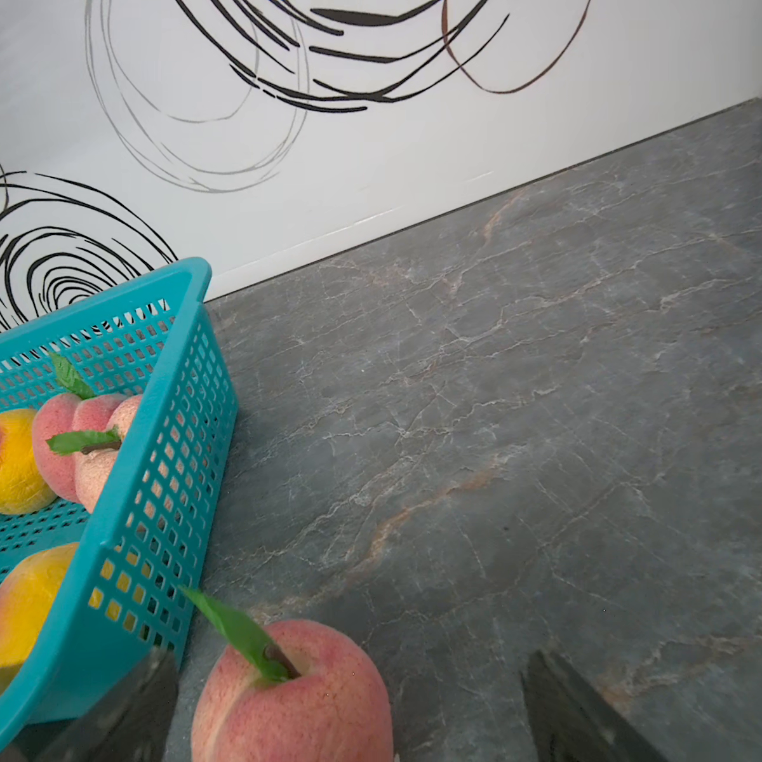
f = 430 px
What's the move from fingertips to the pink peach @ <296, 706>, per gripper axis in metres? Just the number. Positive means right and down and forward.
[-0.018, +0.061, +0.016]
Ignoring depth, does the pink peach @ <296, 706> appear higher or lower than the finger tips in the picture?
lower
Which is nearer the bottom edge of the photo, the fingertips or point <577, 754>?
point <577, 754>
